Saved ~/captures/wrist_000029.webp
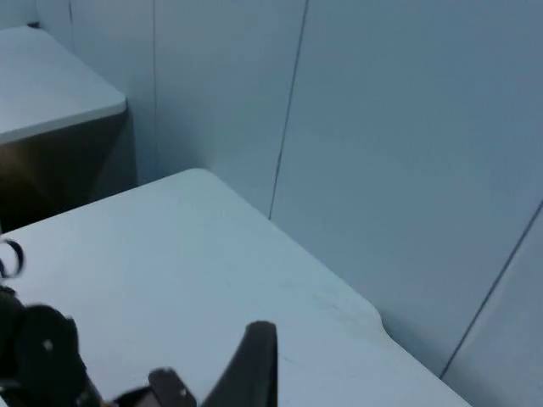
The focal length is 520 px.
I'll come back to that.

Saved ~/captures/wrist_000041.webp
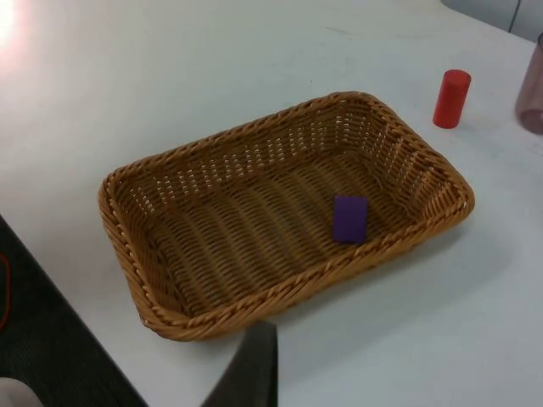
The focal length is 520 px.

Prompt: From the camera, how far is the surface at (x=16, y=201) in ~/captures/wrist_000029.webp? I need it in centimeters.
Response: 158.9 cm

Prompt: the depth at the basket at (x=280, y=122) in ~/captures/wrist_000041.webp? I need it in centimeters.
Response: 52.1 cm

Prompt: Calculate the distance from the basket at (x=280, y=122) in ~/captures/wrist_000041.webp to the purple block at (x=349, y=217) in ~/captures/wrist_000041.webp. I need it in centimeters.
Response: 12.6 cm

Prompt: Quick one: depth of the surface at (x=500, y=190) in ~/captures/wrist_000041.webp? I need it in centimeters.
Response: 53.1 cm

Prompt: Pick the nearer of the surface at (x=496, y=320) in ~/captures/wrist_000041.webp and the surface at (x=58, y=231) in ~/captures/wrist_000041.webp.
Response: the surface at (x=496, y=320) in ~/captures/wrist_000041.webp

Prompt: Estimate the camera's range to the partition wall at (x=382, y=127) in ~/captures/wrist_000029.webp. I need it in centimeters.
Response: 71.2 cm

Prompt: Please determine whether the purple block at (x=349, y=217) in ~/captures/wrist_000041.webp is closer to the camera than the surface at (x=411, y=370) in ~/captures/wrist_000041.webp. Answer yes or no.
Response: no

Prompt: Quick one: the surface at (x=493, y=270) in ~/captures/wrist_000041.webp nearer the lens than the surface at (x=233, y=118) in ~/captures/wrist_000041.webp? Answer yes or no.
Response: yes

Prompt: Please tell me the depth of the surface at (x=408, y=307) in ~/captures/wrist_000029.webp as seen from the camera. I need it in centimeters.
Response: 80.6 cm

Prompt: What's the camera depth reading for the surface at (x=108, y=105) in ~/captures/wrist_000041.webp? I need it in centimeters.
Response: 64.2 cm

